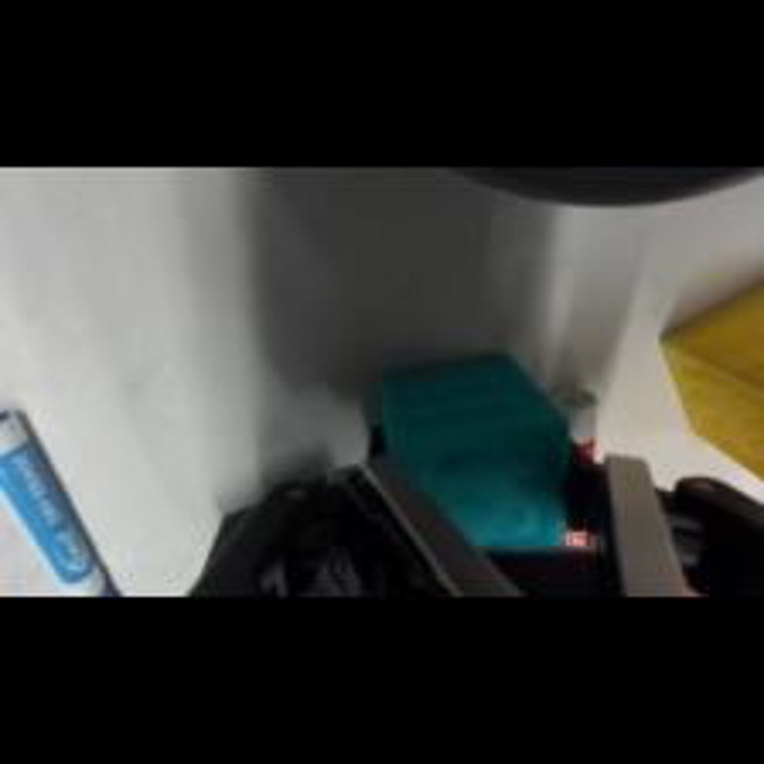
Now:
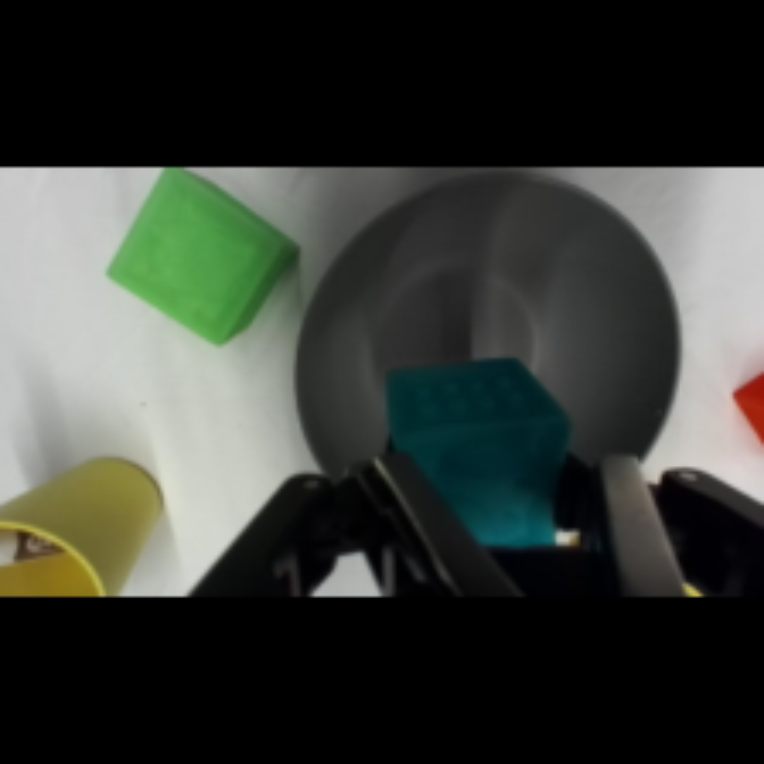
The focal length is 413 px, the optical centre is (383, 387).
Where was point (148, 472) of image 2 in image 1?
out of view
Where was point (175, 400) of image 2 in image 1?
out of view
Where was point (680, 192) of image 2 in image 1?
out of view
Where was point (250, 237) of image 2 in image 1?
out of view
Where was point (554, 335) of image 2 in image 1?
out of view
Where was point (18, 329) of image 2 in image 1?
out of view
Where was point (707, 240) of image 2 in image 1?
out of view
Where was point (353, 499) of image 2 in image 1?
on the gripper
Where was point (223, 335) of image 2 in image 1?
out of view
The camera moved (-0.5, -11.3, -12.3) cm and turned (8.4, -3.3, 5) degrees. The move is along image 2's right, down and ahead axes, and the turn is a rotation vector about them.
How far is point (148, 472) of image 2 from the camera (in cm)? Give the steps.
Same point in image 1: out of view, so can't triangulate
Depth by eye ~ 25.8 cm
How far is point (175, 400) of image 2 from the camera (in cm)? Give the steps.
Same point in image 1: out of view, so can't triangulate
Depth by eye ~ 24.6 cm
